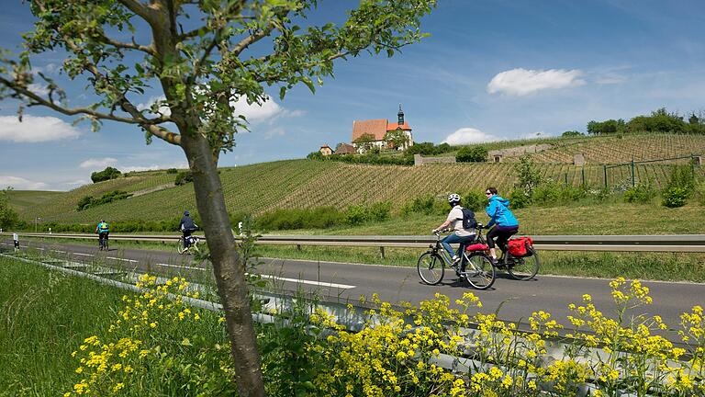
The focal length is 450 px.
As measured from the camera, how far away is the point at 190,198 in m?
68.4

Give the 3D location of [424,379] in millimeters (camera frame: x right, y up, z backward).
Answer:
(459, -1156, -2846)

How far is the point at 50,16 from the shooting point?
172 centimetres

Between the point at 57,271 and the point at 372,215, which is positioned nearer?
the point at 57,271

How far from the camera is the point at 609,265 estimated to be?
1050 centimetres

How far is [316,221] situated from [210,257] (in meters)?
33.2

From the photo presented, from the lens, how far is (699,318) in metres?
2.70

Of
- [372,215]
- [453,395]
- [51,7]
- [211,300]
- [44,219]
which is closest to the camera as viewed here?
[51,7]

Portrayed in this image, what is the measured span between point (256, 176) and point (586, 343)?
75026mm

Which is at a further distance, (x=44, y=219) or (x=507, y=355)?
(x=44, y=219)

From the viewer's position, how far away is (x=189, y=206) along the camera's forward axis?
203 ft

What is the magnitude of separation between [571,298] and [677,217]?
11.9 m

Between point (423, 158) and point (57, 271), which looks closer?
point (57, 271)

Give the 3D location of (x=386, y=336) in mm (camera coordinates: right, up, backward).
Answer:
(207, -852, -2754)

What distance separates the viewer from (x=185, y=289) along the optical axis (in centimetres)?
466

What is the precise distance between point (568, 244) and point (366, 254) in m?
7.79

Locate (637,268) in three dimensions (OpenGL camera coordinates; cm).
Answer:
(633, -156, -991)

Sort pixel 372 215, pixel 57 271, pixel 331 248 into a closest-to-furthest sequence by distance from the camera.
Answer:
pixel 57 271, pixel 331 248, pixel 372 215

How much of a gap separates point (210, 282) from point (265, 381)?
245cm

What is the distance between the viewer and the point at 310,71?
2.07 metres

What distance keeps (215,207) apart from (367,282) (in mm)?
8781

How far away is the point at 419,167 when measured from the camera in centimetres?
5966

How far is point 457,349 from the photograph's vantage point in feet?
8.90
